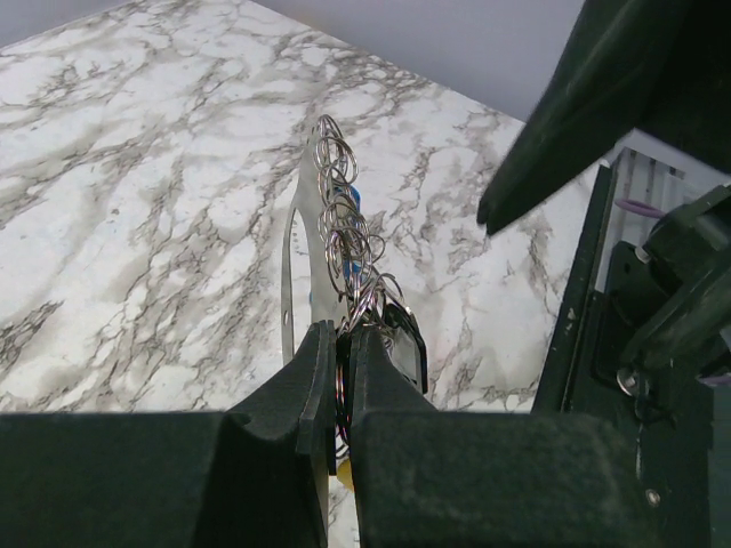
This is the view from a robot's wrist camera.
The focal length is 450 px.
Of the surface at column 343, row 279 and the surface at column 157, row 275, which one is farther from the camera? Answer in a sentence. I'd go with the surface at column 157, row 275.
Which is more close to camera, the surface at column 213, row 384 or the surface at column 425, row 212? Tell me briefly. Closer: the surface at column 213, row 384
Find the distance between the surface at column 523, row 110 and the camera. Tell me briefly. Looks like 0.66 m.
